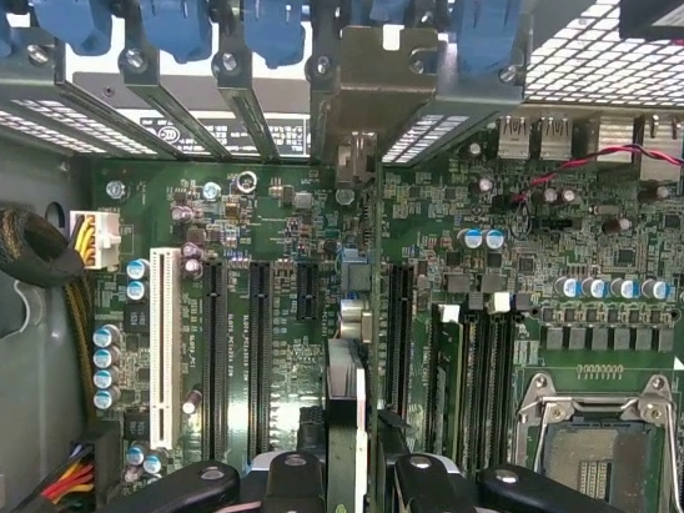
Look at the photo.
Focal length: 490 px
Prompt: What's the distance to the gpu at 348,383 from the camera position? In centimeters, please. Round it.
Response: 12 cm

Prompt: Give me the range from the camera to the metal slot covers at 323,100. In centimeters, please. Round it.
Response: 12 cm

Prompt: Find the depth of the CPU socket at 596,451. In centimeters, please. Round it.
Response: 23 cm

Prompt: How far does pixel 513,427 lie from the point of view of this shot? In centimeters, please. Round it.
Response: 23 cm

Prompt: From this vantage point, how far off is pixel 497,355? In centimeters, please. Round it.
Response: 22 cm

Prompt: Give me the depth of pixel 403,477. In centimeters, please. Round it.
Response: 10 cm

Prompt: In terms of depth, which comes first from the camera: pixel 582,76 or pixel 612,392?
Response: pixel 582,76

